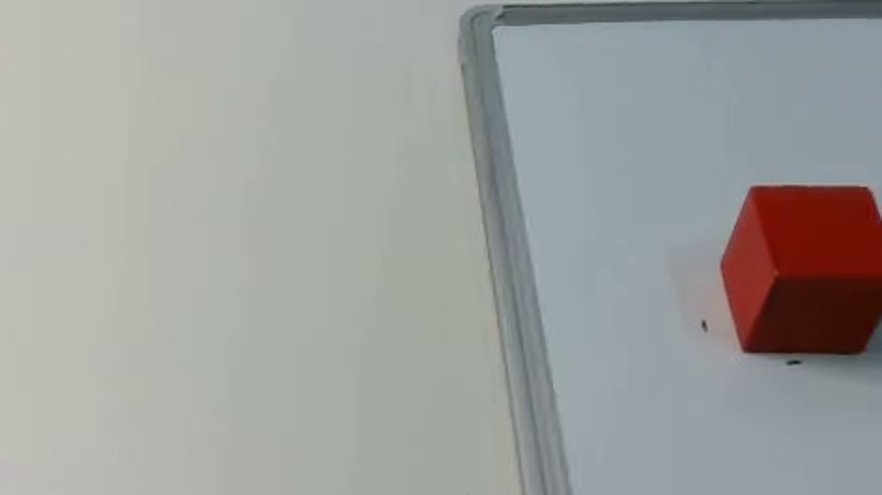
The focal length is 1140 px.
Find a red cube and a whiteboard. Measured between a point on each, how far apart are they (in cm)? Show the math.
Red cube: pixel (811, 273), depth ≈ 44.2 cm
Whiteboard: pixel (750, 488), depth ≈ 44.4 cm
Offset across the image ≈ 8.6 cm
Depth offset = 44.4 - 44.2 = 0.2 cm
Total distance = sqrt(offset across the image^2 + depth offset^2) = sqrt(8.6^2 + 0.2^2) = 8.6 cm
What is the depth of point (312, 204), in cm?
55.3
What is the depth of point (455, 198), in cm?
55.5
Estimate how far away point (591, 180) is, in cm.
55.7
